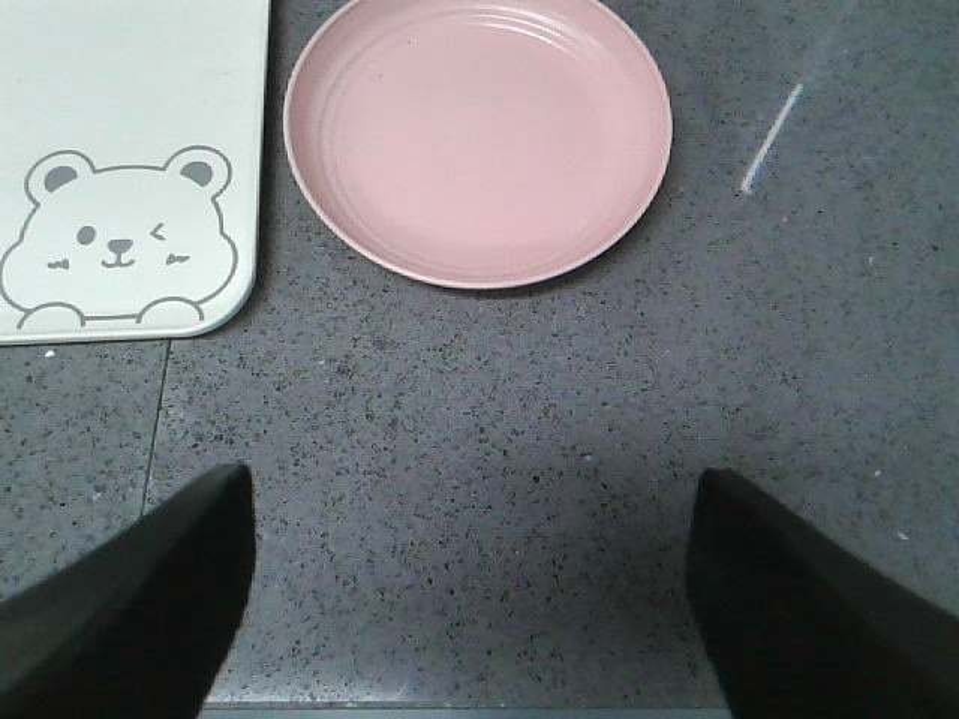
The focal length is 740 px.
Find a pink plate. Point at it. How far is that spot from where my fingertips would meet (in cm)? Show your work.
Where the fingertips would meet: pixel (481, 522), depth ≈ 12.0 cm
Pink plate: pixel (481, 143), depth ≈ 40.0 cm
Forward = object depth - fingertip depth = 40.0 - 12.0 = 28.0 cm
Right of the fingertips ≈ 0.1 cm
Down from the fingertips ≈ -13.4 cm
Total distance = √(forward² + right² + down²) = √(28.0² + 0.1² + (-13.4)²) = 31.0 cm
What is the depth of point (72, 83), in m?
0.413
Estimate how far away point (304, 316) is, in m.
0.369
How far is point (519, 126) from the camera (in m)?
0.404
